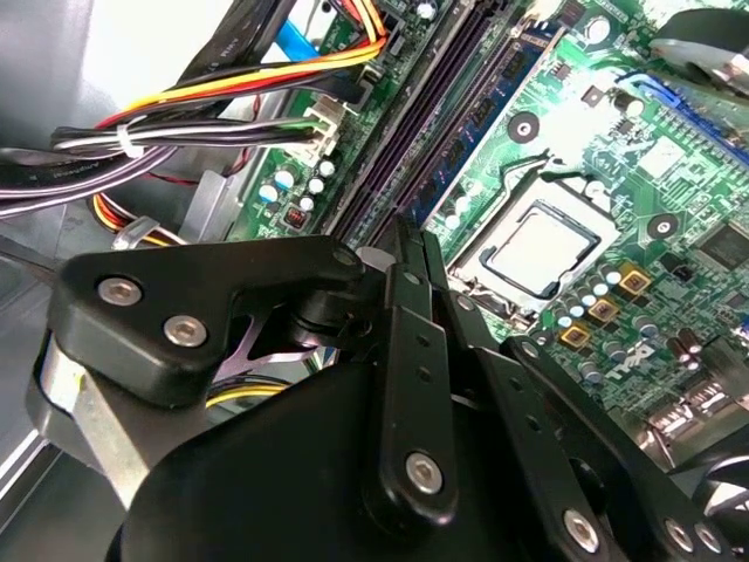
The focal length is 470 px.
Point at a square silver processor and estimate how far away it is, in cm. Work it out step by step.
Position in the image: (550, 233)
Endpoints: (497, 296), (580, 195)
Size in the image = √((580 − 497)² + (296 − 195)²) = 131 px
Physical size ≈ 5.5 cm
Depth = focal length × physical size / size in the image = 470 × 5.5 / 131 = 19.7 cm
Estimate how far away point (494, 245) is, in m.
0.20
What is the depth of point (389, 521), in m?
0.06
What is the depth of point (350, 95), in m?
0.15
